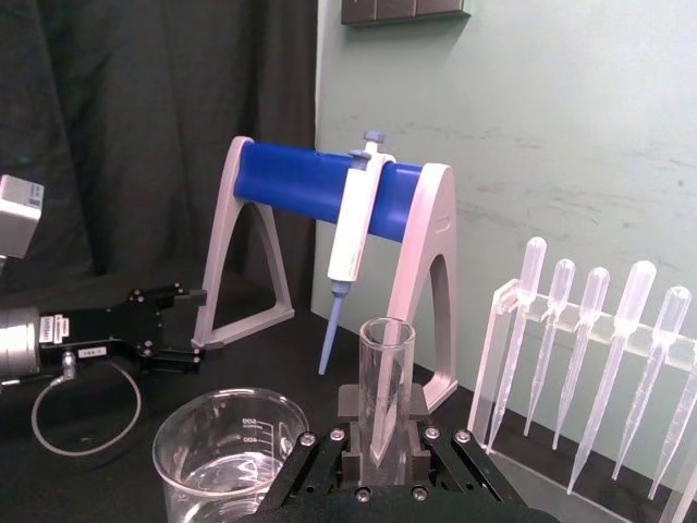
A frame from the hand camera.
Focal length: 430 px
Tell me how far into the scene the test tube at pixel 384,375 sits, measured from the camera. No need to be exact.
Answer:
It's 0.13 m away.
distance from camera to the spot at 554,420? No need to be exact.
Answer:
Approximately 0.78 m.
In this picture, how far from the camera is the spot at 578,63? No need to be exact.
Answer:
I'd say 0.62 m.
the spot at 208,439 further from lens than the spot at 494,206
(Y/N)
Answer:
N
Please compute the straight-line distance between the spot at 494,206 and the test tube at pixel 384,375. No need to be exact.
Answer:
Best guess: 0.69 m.
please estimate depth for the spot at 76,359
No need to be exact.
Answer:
Maybe 0.38 m.
